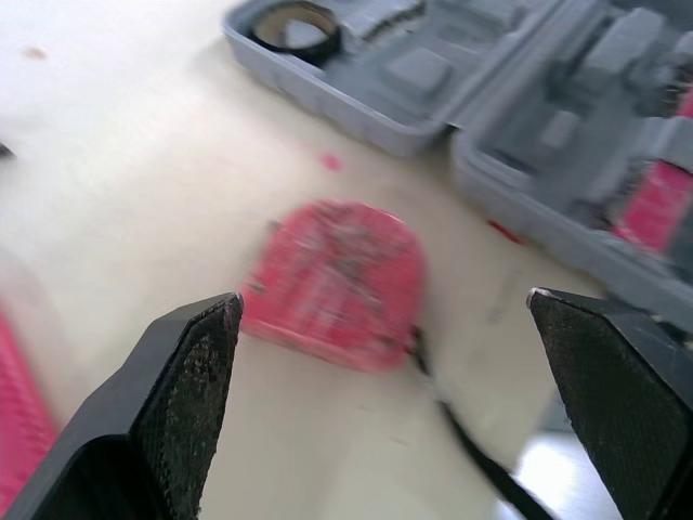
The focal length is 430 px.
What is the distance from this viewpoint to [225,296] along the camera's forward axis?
9.5 cm

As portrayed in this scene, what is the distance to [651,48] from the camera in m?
0.203

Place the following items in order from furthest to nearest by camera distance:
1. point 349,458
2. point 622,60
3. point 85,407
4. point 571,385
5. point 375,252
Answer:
point 622,60, point 375,252, point 349,458, point 571,385, point 85,407

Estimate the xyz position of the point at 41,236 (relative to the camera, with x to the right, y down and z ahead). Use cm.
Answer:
(-10.9, -0.8, 14.9)

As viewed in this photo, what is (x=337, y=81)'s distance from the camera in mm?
183

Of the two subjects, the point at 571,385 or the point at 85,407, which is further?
the point at 571,385

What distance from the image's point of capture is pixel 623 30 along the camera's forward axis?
207 millimetres

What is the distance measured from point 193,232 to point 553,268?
129 millimetres

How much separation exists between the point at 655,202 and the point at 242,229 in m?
0.145

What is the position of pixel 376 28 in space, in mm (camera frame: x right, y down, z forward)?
(13, -109, 200)

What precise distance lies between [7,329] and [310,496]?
10.7 cm

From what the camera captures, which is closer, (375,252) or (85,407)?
(85,407)

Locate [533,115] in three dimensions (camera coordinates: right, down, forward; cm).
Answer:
(7.7, -6.1, 17.8)

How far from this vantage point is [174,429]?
0.064m

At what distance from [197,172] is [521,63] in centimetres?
14.7

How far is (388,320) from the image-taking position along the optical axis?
0.449 ft

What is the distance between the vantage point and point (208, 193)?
0.160 m

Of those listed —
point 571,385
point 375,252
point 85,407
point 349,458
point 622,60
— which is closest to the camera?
point 85,407

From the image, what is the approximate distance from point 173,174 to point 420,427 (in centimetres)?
12.7

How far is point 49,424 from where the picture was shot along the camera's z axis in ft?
0.396

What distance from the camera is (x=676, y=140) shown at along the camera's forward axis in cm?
16.2

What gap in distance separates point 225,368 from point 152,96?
14.4 centimetres

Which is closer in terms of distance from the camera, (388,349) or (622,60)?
(388,349)
